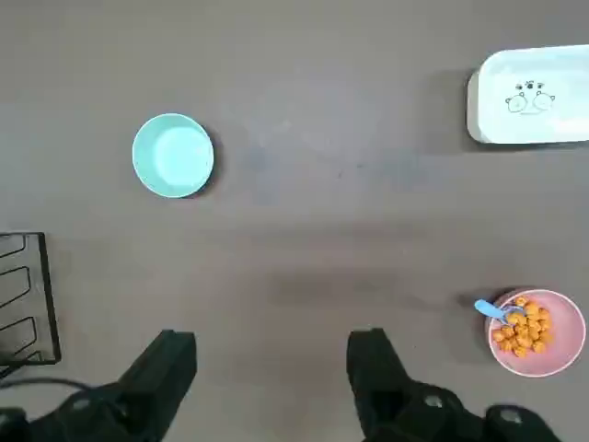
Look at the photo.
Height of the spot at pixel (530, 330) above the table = 23 millimetres.
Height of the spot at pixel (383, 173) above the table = 0 millimetres.
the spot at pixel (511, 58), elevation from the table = 64 millimetres.
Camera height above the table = 555 millimetres.
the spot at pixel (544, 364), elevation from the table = 45 millimetres.
